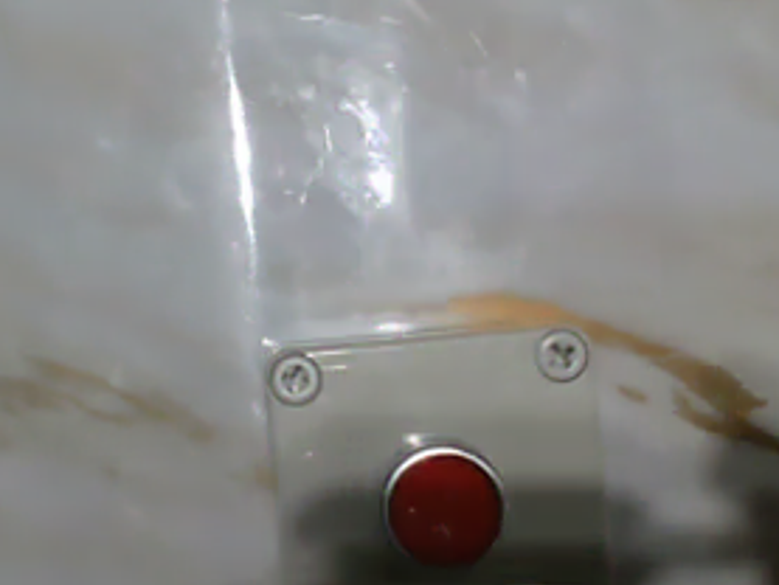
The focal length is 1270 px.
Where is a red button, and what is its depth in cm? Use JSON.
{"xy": [440, 504], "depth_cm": 27.5}
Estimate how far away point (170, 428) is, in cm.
36.9
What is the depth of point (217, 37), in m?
0.367
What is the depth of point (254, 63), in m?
0.367
